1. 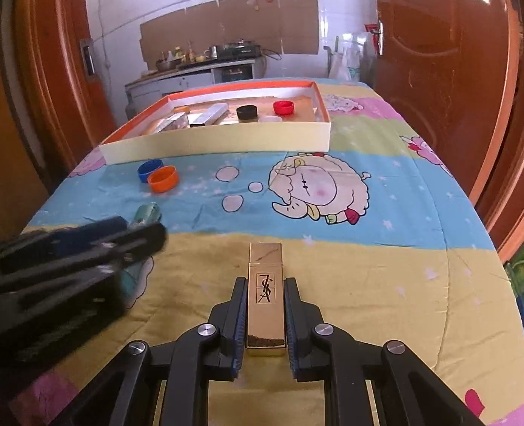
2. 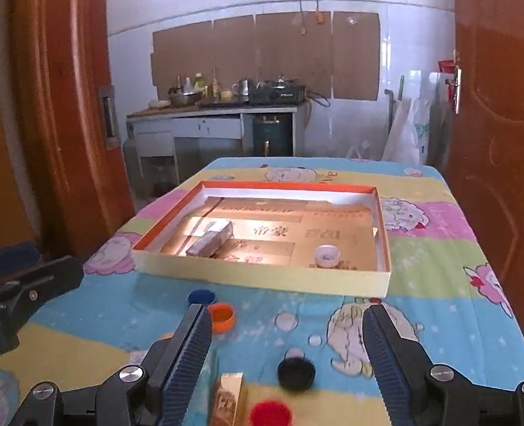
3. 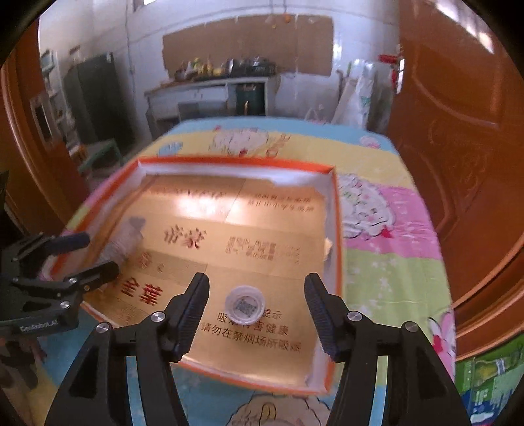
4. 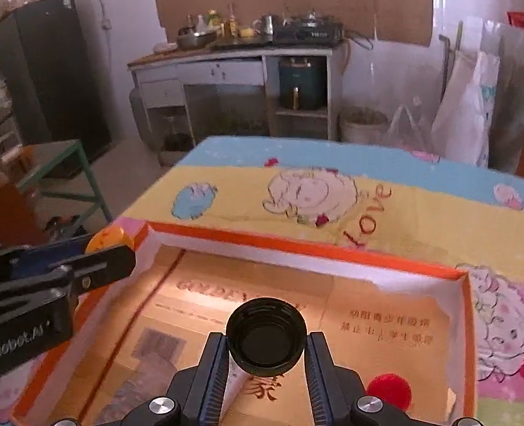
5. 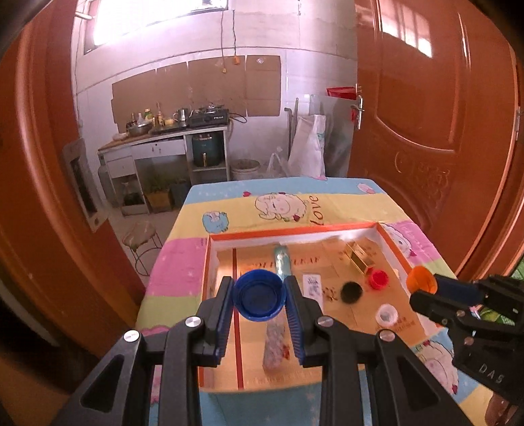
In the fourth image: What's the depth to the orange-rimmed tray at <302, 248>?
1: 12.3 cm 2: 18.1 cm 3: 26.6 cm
3
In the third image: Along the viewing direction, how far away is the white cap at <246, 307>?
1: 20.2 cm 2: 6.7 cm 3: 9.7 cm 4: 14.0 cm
4
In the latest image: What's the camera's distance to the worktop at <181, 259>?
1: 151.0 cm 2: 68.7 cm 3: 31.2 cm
3
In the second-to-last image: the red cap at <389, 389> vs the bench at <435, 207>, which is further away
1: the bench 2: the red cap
1
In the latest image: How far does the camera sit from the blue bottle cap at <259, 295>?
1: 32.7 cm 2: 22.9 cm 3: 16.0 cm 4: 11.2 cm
4
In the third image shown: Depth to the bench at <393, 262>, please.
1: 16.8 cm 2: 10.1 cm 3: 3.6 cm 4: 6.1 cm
1
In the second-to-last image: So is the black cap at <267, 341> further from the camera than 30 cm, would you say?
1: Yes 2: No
2
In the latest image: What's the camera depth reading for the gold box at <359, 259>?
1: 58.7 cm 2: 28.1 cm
2
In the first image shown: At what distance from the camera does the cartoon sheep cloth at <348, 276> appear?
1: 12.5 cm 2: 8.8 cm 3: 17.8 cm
1
